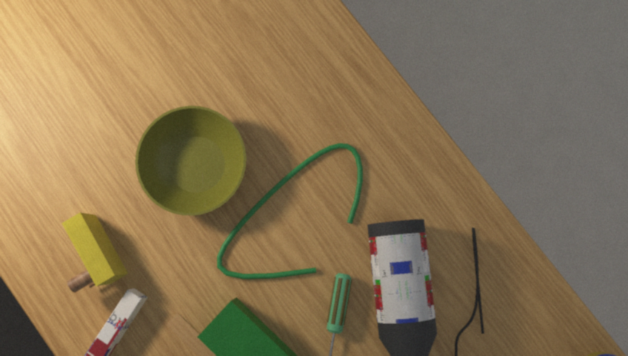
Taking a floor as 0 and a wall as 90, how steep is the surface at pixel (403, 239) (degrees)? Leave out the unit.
5
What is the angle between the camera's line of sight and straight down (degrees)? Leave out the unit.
7
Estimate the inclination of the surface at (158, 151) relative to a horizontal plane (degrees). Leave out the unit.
46
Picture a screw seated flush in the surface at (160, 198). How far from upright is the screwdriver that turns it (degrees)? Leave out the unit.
64
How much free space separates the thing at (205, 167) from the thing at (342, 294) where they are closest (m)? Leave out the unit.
0.15
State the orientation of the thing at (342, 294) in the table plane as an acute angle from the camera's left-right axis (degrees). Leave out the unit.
80
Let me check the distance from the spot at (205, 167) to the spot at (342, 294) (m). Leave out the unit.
0.22
